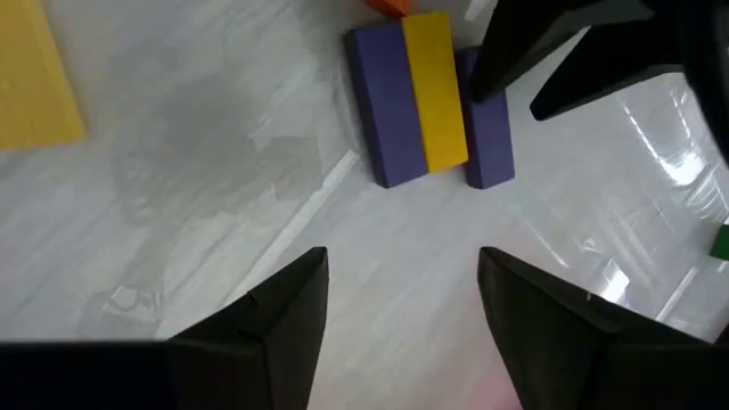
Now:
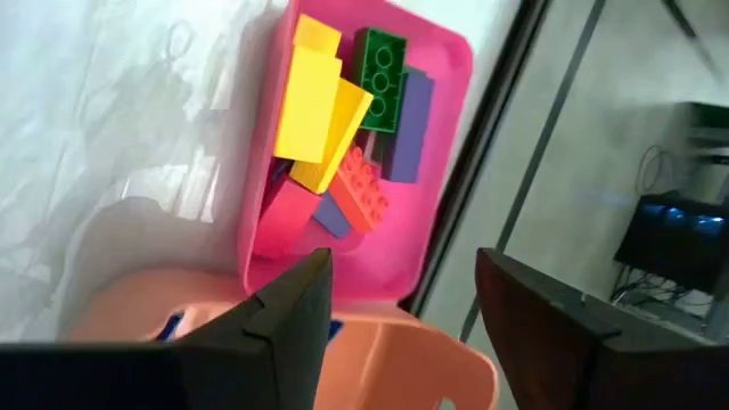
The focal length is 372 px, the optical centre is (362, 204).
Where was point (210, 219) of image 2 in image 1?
out of view
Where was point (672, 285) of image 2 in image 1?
out of view
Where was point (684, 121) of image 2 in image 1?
out of view
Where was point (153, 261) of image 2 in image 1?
out of view
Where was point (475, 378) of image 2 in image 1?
out of view
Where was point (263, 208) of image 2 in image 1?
out of view
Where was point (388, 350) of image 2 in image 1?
out of view
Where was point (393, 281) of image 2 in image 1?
out of view
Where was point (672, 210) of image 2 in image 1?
out of view
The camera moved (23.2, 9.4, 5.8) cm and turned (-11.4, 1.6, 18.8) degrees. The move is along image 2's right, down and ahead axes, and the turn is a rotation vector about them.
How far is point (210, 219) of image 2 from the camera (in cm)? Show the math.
In image 1: out of view, so can't triangulate
Estimated depth ≈ 25.6 cm
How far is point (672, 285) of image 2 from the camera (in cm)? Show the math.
In image 1: out of view, so can't triangulate
Estimated depth ≈ 215.0 cm
